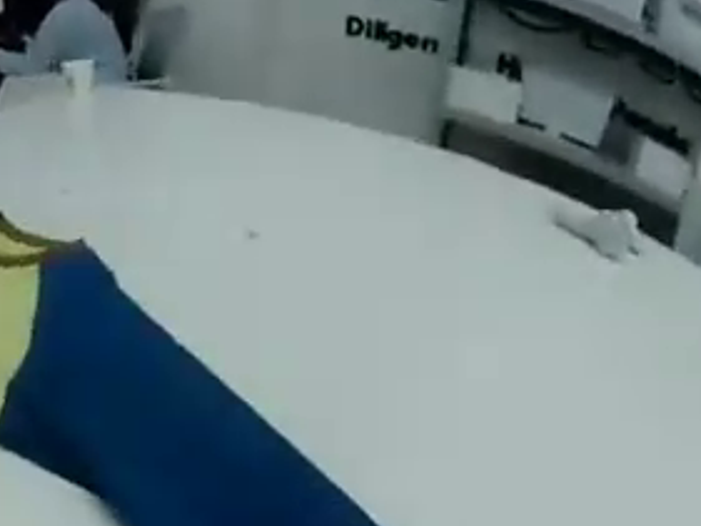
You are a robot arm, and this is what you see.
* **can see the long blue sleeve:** yes
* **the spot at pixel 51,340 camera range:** 1.0 feet
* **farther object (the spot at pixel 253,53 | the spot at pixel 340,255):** the spot at pixel 253,53
